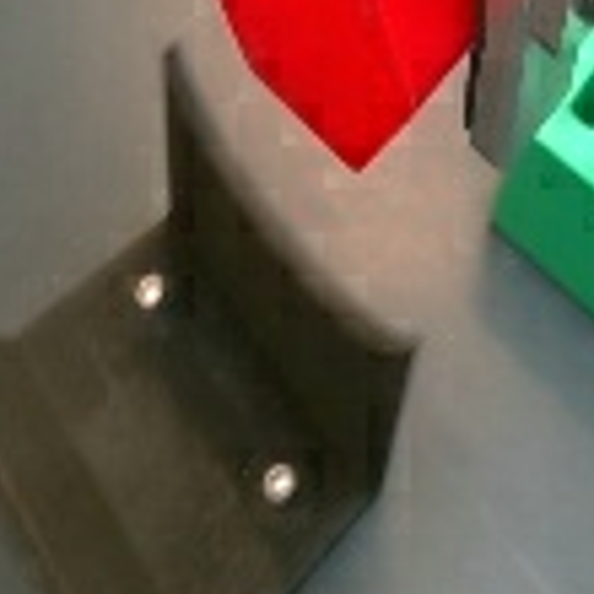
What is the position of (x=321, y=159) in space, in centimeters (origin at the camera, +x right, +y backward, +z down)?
(1.1, -37.5, -4.6)

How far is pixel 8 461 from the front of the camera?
0.886 ft

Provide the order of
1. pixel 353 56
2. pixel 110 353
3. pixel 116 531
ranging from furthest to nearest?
pixel 110 353 > pixel 116 531 > pixel 353 56

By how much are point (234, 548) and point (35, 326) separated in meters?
0.099

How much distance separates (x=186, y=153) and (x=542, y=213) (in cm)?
14.5

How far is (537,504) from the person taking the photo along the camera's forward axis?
312mm

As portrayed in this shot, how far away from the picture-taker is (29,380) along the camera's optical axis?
31.0 cm

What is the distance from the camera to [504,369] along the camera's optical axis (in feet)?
1.099

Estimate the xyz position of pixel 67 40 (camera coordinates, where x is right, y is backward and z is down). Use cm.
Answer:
(-10.8, -39.5, -9.1)

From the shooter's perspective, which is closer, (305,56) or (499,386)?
(305,56)

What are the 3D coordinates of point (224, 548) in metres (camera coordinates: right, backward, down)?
(-0.024, -0.291, 0.061)

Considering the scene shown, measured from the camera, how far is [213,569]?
288 mm

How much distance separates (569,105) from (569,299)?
6.2 cm

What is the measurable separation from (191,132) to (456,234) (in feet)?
0.413

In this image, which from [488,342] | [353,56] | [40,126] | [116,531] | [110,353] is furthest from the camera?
[40,126]

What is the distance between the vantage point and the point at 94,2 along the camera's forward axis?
407 millimetres

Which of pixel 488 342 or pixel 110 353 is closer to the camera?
pixel 110 353

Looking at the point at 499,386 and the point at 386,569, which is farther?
the point at 499,386

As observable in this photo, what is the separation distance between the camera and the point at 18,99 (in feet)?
1.235

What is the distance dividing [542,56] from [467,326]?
0.736 ft

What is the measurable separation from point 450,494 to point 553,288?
0.286 feet

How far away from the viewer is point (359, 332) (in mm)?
263

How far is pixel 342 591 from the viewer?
0.966ft
